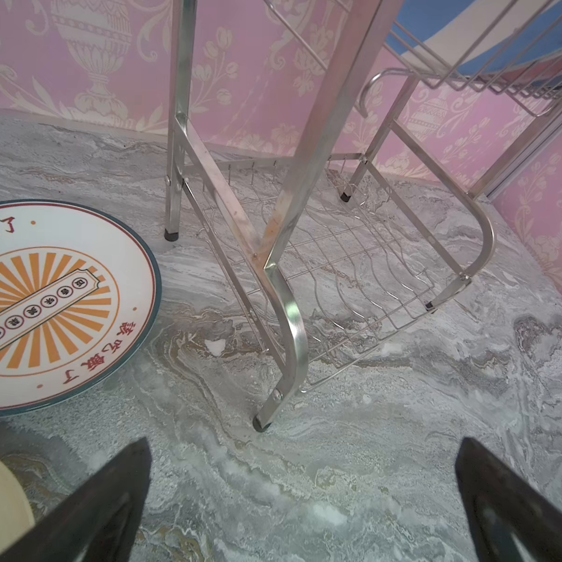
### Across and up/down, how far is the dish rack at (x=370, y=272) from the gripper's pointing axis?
10.3 cm to the right, 12.5 cm down

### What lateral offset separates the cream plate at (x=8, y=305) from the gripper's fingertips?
25.5 cm to the left

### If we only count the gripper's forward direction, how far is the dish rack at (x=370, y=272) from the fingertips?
approx. 37.2 cm

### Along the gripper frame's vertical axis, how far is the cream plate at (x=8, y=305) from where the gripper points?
5.6 cm down

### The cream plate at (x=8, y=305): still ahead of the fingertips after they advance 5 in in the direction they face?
yep

